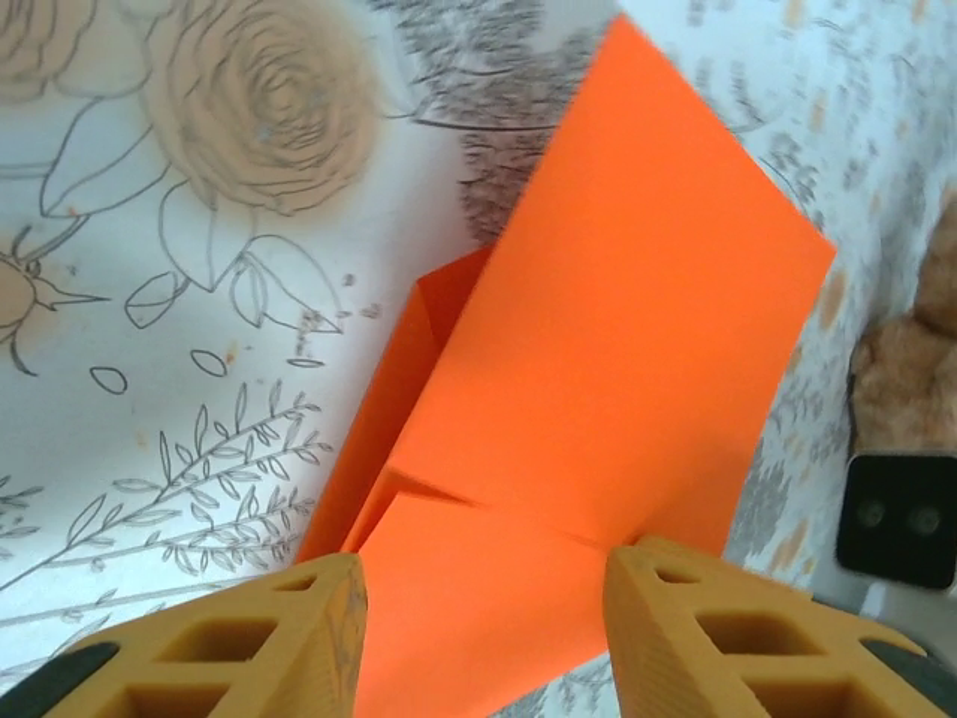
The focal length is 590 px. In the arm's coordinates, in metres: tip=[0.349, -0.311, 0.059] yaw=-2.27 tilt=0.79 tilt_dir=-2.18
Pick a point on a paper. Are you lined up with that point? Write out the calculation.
Paper: at (598, 376)
Going straight down, the gripper lands at: (371, 499)
Offset right in the picture ~ 0.052 m
Offset up in the picture ~ 0.014 m
Picture right, in the arm's axes = (cos(yaw), sin(yaw)) = (cos(-2.27), sin(-2.27)) = (-0.644, -0.765)
Picture up, in the arm's axes = (-sin(yaw), cos(yaw)) = (0.765, -0.644)
Move = offset right * picture right + offset up * picture up = 0.052 * (-0.644, -0.765) + 0.014 * (0.765, -0.644) = (-0.023, -0.049) m
New position = tip + move = (0.349, -0.311) + (-0.023, -0.049) = (0.326, -0.360) m
Length of the move = sqrt((-0.023)**2 + (-0.049)**2) = 0.054 m
Lined up (within 0.02 m)? 0.054 >= 0.02, so no
